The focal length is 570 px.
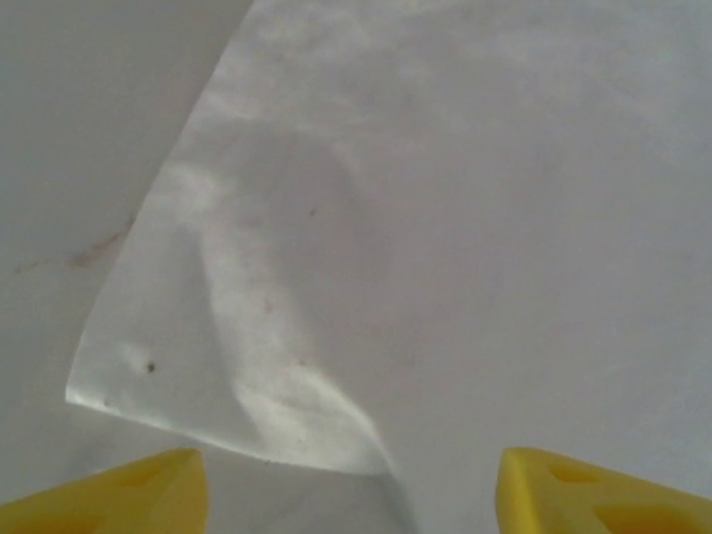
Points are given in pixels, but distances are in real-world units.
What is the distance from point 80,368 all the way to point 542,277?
0.158 meters

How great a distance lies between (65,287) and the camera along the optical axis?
18.1 cm

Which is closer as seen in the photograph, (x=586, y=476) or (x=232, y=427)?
(x=586, y=476)

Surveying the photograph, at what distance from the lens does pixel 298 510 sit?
18.3cm

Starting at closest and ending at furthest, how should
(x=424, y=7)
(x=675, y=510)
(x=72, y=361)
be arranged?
(x=675, y=510)
(x=72, y=361)
(x=424, y=7)

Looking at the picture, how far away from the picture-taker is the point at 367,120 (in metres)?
0.196

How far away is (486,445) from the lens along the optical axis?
0.624ft

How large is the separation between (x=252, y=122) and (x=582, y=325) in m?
0.134

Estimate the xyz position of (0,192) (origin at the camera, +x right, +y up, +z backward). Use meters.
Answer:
(-0.117, 0.025, -0.181)

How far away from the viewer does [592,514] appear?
69 mm

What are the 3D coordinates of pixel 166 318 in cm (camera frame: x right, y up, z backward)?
(-6.2, -1.7, -18.4)

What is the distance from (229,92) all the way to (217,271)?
0.202 ft

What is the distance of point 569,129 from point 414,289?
8.1cm

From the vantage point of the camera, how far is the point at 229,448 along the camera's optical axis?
0.597ft

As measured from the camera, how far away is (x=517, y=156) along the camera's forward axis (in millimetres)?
200

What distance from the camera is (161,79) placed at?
19.0cm

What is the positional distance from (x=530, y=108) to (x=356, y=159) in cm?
6.6

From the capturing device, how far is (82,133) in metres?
0.186

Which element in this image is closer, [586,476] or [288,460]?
[586,476]

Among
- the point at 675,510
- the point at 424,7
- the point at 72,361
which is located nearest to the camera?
the point at 675,510

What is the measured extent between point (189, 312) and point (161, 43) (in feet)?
0.305

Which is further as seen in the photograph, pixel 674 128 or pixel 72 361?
pixel 674 128

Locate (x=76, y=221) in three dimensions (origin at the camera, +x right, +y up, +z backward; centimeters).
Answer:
(-9.2, 1.5, -18.3)
